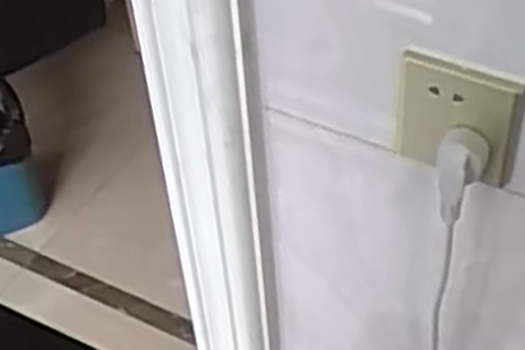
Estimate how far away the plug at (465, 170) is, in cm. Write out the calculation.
Opposite edges: (479, 133), (442, 221)
True size: about 6.8 cm
Size in pixels = sqrt((479 - 442)^2 + (221 - 133)^2) = 95 px
Focal length: about 970 px
Distance from the camera = focal length * true size / size in pixels = 970 * 6.8 / 95 = 69.4 cm
